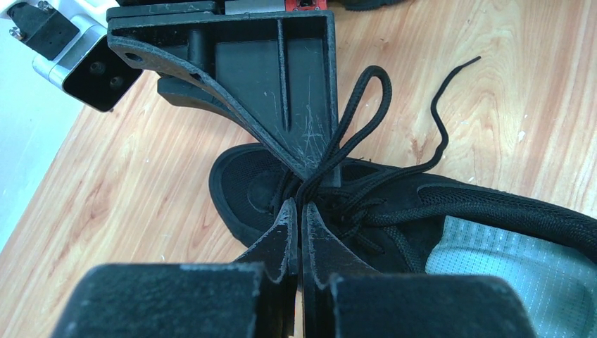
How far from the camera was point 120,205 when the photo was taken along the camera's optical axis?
363 millimetres

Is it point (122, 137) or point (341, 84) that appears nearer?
point (341, 84)

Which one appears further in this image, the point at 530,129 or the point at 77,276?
the point at 77,276

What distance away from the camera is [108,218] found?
36.4cm

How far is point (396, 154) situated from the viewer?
0.25 m

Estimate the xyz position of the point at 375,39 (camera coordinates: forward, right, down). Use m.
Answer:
(0.294, 0.069, -0.129)

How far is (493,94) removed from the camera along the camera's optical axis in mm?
233

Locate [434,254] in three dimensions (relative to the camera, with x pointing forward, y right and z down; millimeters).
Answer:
(159, 68, 43)

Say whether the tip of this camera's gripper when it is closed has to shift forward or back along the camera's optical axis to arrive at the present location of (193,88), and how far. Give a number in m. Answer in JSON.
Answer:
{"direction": "forward", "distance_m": 0.027}

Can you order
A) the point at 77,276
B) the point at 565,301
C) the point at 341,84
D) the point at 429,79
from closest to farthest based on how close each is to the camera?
the point at 565,301 → the point at 429,79 → the point at 341,84 → the point at 77,276

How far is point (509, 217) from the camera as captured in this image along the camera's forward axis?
0.423ft

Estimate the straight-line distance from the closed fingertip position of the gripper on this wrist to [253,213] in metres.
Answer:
0.07

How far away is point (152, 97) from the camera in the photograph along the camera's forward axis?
0.41 metres

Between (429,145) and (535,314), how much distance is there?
13.6cm

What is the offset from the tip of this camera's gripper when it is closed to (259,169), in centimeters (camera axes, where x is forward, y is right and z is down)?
(6.3, -3.0, -1.9)

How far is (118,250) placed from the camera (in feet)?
1.12

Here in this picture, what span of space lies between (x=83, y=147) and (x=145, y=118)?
0.12 metres

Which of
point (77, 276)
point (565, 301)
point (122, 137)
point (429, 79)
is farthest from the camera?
point (122, 137)

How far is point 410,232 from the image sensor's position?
0.14m

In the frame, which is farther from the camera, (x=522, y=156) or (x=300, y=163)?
(x=522, y=156)

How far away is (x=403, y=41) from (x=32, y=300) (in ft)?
1.69

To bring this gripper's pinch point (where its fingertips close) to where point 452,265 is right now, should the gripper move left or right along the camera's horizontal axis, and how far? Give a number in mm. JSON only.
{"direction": "right", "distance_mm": 77}

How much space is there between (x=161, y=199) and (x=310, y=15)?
0.28 metres

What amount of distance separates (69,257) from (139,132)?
17.4cm

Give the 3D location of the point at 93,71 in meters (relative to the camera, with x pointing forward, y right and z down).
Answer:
(0.170, -0.118, -0.057)

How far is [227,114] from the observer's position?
0.17 meters

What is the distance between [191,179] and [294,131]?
0.23m
